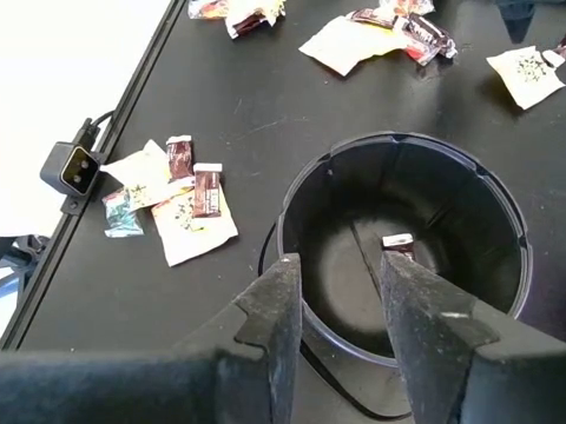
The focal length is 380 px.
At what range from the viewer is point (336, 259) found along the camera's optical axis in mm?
393

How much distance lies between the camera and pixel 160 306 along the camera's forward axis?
39.1cm

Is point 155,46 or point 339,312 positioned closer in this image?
point 339,312

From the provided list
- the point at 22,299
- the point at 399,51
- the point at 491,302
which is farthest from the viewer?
the point at 399,51

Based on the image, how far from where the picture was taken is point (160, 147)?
46.3 centimetres

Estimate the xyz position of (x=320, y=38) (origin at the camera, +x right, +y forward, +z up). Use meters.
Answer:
(0.050, 0.507, 0.232)

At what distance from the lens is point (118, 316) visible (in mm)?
390

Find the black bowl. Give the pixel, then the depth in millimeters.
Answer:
(399, 177), 353 millimeters

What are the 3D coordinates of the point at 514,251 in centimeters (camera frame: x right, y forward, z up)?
(16.9, 27.0, -2.9)

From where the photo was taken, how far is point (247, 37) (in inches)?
20.63

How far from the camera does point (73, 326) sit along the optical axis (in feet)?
1.275

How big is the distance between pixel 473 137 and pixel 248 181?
0.894 feet

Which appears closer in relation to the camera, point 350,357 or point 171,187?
point 350,357

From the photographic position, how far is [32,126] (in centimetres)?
50.1

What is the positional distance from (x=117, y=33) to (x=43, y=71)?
0.111 meters

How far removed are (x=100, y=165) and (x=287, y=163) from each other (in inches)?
8.28

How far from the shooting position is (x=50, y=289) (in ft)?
1.328

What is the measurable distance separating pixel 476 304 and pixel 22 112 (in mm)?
594
